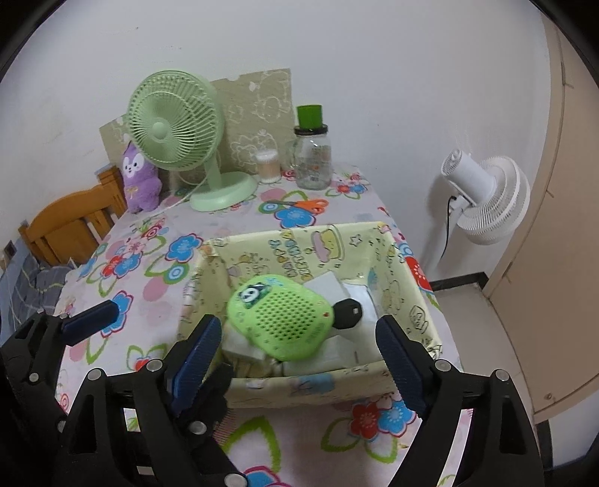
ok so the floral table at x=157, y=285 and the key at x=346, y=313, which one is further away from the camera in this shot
The floral table.
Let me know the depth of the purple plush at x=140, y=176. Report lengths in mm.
Roughly 476 mm.
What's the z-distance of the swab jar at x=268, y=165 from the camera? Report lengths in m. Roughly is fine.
Roughly 0.52 m.
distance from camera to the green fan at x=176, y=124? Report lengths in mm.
Roughly 304 mm.
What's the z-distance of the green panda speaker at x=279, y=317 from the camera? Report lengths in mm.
Roughly 189 mm.
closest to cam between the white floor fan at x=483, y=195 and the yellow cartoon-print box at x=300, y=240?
The yellow cartoon-print box.
